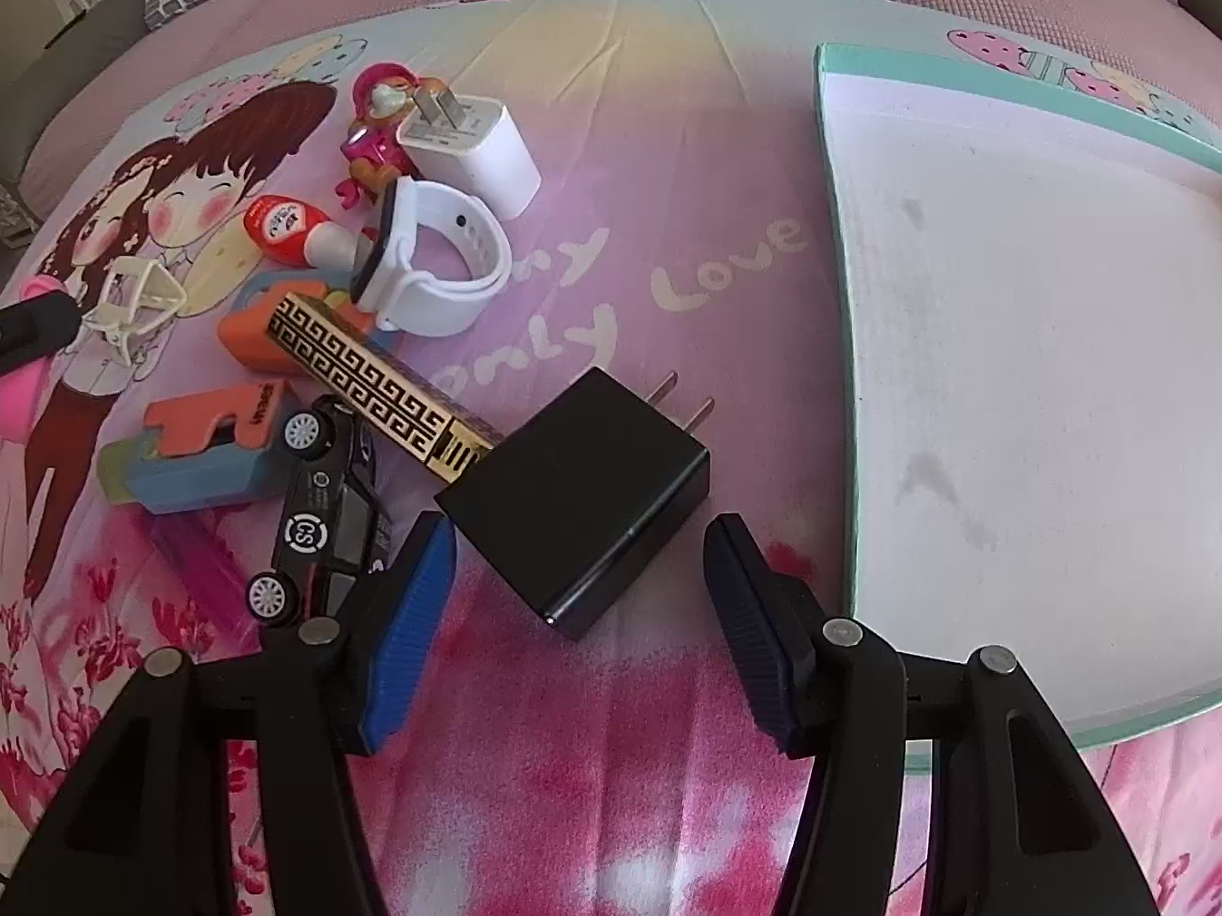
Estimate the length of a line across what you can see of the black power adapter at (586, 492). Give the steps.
Real span ≈ 5.0 cm
Endpoints: (500, 574), (666, 417)
Apparent span = √((666 - 500)² + (574 - 417)²) = 228 px
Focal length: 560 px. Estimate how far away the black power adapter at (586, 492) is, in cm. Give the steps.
Depth = focal length × real span / apparent span = 560 × 5.0 / 228 = 12.3 cm
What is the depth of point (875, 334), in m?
0.145
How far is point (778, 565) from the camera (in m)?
0.123
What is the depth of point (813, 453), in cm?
13.5
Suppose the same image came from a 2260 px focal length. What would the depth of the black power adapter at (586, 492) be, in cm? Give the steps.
Depth = focal length × real span / apparent span = 2260 × 5.0 / 228 = 49.6 cm
